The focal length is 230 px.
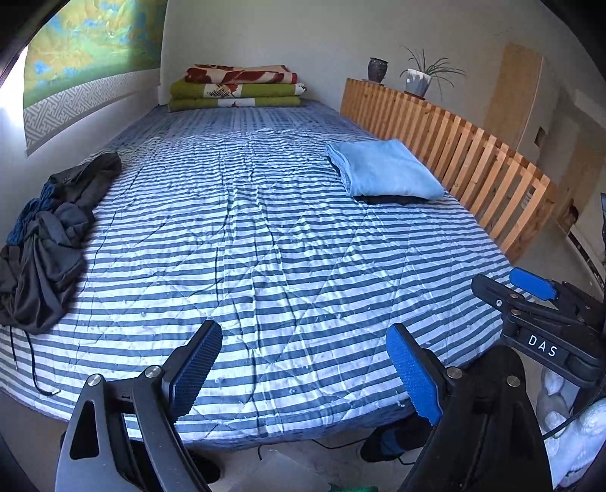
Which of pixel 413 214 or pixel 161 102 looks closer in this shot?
pixel 413 214

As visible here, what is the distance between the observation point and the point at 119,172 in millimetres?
472

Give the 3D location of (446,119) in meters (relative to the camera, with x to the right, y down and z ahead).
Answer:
(0.506, -0.478, 0.607)

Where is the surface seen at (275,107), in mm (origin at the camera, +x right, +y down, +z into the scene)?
(-171, -906, 1227)

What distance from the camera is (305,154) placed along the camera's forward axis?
0.654 m

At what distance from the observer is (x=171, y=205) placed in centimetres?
39.8

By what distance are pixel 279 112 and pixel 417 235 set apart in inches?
40.92

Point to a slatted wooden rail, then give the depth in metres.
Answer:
[455,151], 0.607 metres

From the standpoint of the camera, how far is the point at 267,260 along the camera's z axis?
1.129ft

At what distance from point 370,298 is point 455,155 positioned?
2.074 feet

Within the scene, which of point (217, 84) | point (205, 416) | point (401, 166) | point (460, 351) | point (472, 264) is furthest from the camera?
point (217, 84)

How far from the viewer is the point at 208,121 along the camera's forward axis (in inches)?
33.60

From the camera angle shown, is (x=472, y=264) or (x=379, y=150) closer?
(x=472, y=264)

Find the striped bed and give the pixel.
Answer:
[265,246]

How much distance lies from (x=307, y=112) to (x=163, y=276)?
126.4 centimetres

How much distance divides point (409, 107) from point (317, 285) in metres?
0.905

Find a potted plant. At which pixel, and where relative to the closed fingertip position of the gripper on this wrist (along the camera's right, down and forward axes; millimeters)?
[420,80], offset (577, -889, 663)

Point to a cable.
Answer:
(33,375)

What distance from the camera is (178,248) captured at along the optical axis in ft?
1.086

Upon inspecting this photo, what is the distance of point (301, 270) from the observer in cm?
34.3

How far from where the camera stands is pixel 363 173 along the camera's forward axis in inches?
19.62

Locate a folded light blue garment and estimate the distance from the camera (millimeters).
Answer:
(383,170), 519 millimeters
